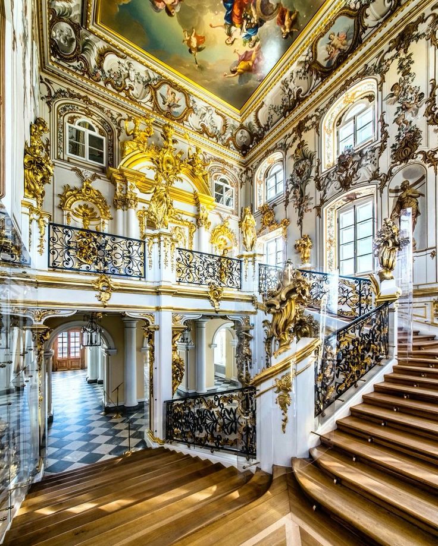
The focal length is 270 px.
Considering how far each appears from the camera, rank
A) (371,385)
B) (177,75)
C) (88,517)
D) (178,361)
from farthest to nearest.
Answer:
(177,75) → (178,361) → (371,385) → (88,517)

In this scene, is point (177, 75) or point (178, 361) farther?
point (177, 75)

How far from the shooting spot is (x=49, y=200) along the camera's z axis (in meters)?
7.43

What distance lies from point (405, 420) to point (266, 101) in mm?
10542

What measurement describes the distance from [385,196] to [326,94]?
4054 millimetres

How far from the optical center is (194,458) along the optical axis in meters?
4.31

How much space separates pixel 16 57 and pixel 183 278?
4.47m

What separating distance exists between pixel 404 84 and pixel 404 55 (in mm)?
752

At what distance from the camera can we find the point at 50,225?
191 inches

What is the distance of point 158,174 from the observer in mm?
6055

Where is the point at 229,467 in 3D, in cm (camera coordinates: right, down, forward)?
(14, 267, 366)

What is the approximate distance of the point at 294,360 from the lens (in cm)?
266

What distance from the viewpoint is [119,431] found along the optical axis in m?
7.01

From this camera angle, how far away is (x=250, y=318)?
5.98 m

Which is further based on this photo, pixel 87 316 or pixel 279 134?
pixel 279 134

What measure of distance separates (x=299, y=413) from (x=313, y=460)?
15.6 inches

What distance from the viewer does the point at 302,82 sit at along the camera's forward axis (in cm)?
870

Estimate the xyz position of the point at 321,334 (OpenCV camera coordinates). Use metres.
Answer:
(1.11, 0.68, 2.91)

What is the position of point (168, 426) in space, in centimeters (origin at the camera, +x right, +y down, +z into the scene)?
(-103, 312, 539)

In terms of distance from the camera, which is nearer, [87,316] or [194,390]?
[87,316]

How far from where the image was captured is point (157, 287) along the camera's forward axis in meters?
5.76

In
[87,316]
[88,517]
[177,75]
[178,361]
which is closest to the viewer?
[88,517]

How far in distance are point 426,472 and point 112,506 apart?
2865 mm
